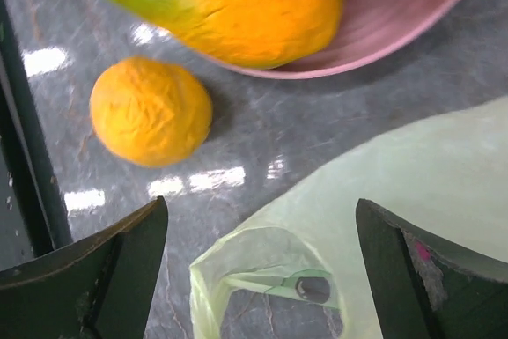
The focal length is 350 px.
whats the distance to the yellow fruit at (x=150, y=109) from the gripper fingers
2.8 inches
How much approach distance remains between the fingertips and the round pink plate at (x=382, y=21)?
3.7 inches
Lateral shift needed to align the end effector with the round pink plate at (x=382, y=21)?
right: 2.5 inches
